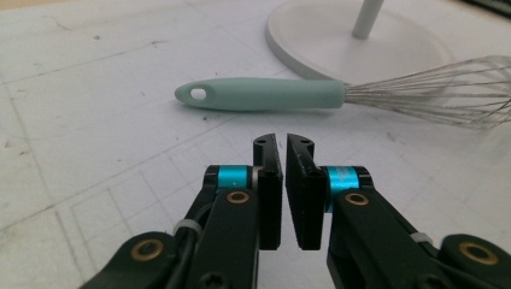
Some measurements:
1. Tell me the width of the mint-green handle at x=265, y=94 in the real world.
2.4 centimeters
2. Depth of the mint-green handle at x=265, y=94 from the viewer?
19.8 centimeters
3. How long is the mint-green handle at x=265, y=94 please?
12.9 centimeters
